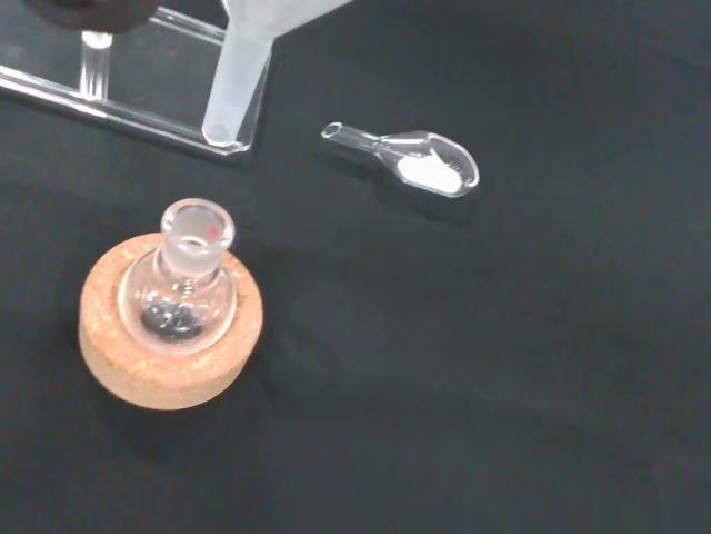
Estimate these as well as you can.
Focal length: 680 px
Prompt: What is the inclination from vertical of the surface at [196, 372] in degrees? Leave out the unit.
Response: 85

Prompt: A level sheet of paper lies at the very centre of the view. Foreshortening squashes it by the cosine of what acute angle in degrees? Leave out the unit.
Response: 39

